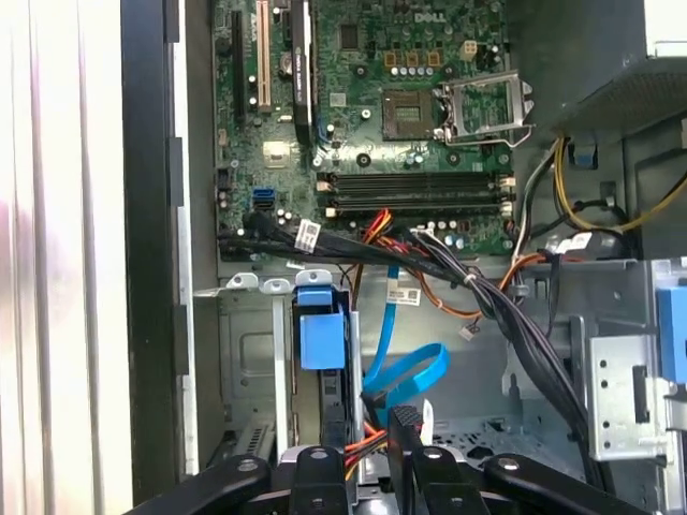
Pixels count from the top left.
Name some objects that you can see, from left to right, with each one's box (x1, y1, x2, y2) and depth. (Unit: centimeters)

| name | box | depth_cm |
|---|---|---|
| silver metal bracket | [194, 269, 334, 297] | 20.3 |
| green motherboard | [214, 0, 512, 255] | 35.2 |
| black cable bundle | [218, 212, 452, 281] | 29.3 |
| black RAM module | [231, 11, 246, 124] | 34.4 |
| silver metal bracket | [232, 415, 275, 460] | 31.6 |
| black RAM module | [291, 0, 315, 146] | 28.0 |
| black cable bundle | [418, 235, 614, 494] | 25.4 |
| silver metal bracket | [434, 70, 535, 148] | 35.2 |
| yellow cable | [554, 139, 687, 232] | 34.3 |
| silver metal bracket | [587, 335, 674, 461] | 20.9 |

